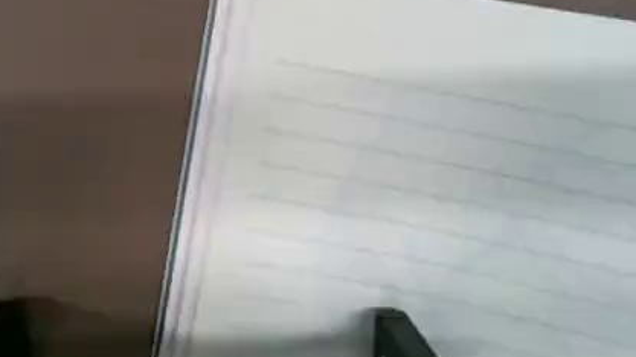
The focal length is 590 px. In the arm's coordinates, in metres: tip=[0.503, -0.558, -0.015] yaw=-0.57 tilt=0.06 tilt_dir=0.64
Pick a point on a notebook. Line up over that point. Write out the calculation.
Notebook: pixel (488, 168)
Where the gripper would land: (204, 311)
Error right in the picture ≈ 0.066 m
Error up in the picture ≈ 0.040 m
Picture right, in the arm's axes = (cos(yaw), sin(yaw)) = (cos(-0.57), sin(-0.57)) = (0.842, -0.540)
Picture up, in the arm's axes = (-sin(yaw), cos(yaw)) = (0.540, 0.842)
Move = error right * picture right + error up * picture up = 0.066 * (0.842, -0.540) + 0.040 * (0.540, 0.842) = (0.077, -0.002) m
Target = tip + move = (0.503, -0.558) + (0.077, -0.002) = (0.580, -0.560) m
Distance to move = sqrt(0.077^2 + (-0.002)^2) = 0.077 m
Lined up before the move (within 0.02 m)? 0.077 >= 0.02, so no
